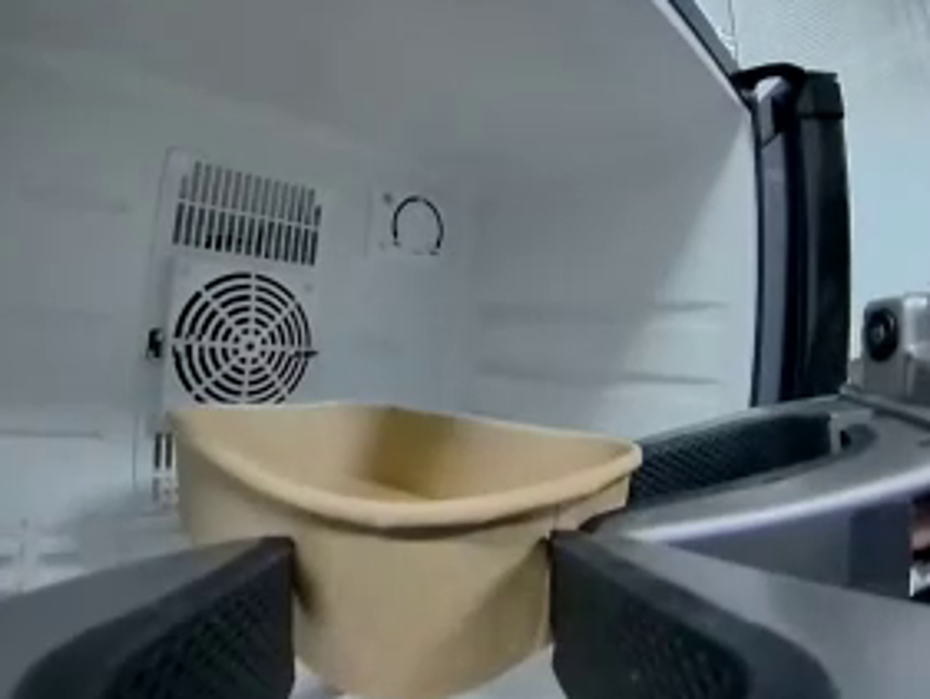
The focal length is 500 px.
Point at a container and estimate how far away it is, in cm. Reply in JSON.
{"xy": [415, 518], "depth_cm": 8.2}
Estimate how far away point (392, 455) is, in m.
0.17
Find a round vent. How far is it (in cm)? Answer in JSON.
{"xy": [239, 342], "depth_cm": 26.5}
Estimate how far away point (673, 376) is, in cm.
25.9
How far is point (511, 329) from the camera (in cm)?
35.1
